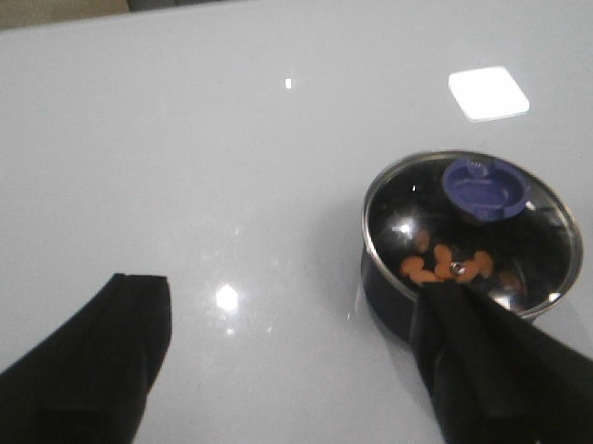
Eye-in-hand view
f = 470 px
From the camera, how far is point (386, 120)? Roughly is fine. 24 in.
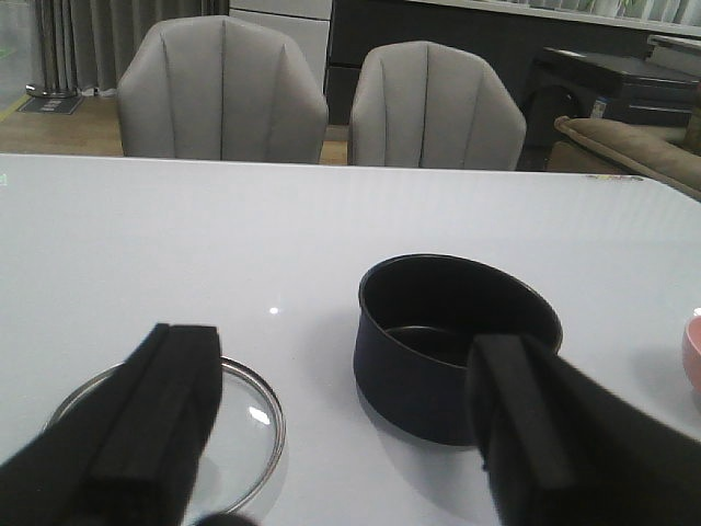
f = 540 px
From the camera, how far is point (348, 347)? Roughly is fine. 21 in.
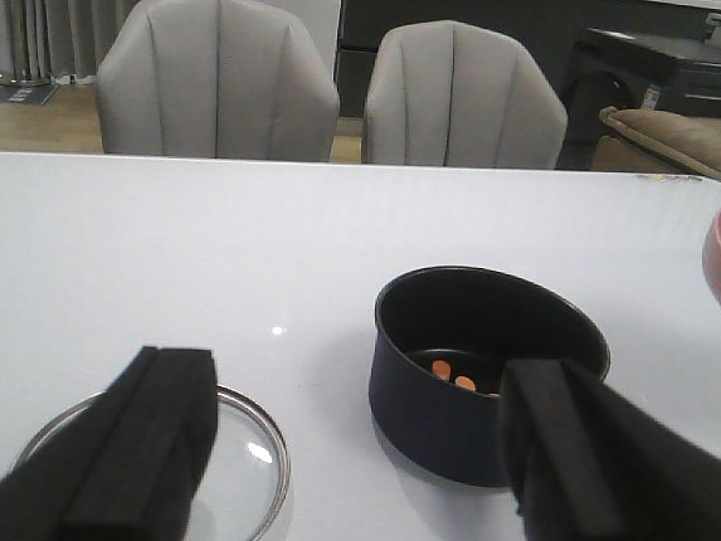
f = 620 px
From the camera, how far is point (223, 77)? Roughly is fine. 47 in.
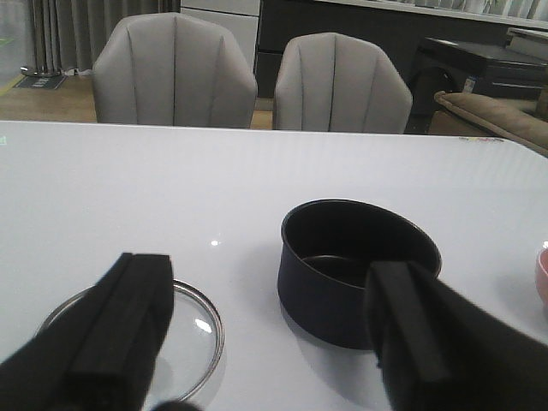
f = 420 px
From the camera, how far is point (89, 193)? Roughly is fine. 25 in.
